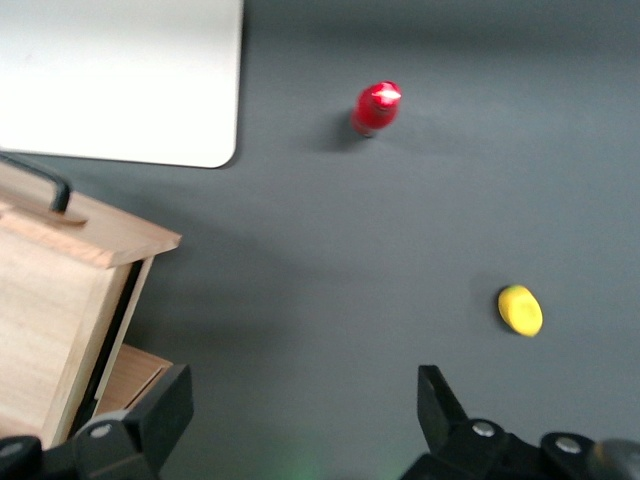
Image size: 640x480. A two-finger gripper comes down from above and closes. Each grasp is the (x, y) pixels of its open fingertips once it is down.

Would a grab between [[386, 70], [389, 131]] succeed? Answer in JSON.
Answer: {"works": true}

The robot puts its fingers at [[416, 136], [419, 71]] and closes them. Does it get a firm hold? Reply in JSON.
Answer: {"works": false, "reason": "misses"}

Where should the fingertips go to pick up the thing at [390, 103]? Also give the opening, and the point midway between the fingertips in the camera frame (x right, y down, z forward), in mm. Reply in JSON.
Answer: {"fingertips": [[359, 87], [400, 120]], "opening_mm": 56, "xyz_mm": [60, -148, 419]}

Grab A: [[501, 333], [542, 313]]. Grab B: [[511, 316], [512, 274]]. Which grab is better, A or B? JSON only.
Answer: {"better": "A", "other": "finger_hits_object"}

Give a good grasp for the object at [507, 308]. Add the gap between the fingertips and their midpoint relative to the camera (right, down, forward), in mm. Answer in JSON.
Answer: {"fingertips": [[490, 320], [538, 292]], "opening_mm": 87, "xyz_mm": [305, 107, 616]}

